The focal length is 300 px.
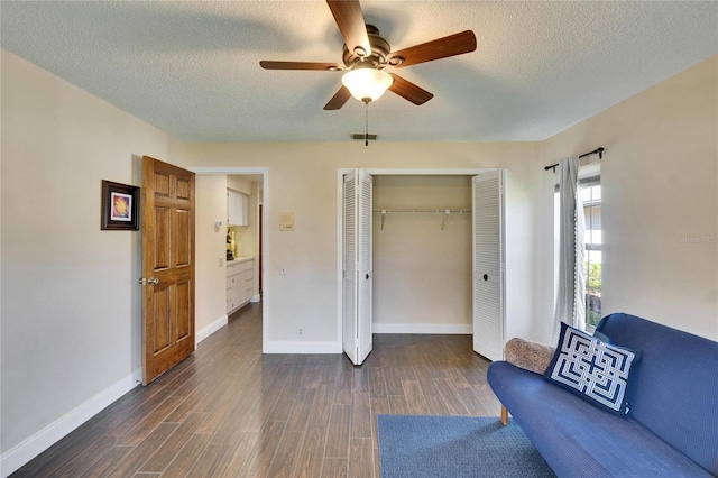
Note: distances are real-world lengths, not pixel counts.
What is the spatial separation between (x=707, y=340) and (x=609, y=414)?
0.62 meters

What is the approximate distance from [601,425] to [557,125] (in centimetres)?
270

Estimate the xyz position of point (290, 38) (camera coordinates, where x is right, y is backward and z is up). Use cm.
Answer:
(-40, -175, 115)

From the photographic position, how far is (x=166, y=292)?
314cm

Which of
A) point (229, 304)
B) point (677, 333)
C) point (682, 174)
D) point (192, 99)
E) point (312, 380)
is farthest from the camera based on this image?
point (229, 304)

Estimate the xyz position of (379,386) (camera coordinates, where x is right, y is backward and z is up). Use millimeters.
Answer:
(197, -2873, -1400)

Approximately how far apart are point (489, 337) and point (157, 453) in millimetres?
3207

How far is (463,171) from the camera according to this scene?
364 cm

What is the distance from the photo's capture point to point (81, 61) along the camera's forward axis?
6.49 ft

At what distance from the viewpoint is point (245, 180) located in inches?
235

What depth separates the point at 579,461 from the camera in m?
1.37

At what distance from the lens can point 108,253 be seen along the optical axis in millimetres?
2586

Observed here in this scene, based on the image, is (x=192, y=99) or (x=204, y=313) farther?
(x=204, y=313)

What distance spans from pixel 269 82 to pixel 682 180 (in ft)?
9.61

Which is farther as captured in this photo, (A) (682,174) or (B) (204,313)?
(B) (204,313)

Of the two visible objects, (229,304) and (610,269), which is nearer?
(610,269)

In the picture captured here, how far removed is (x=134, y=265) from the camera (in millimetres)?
2877

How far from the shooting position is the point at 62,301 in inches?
86.6

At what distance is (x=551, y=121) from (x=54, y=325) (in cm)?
449

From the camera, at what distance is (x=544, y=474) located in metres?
1.83

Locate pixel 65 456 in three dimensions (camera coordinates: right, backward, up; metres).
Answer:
(-1.93, -1.99, -1.43)

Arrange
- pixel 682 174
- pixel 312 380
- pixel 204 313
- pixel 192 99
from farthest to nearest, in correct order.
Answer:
1. pixel 204 313
2. pixel 312 380
3. pixel 192 99
4. pixel 682 174

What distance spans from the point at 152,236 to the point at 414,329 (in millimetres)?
3391
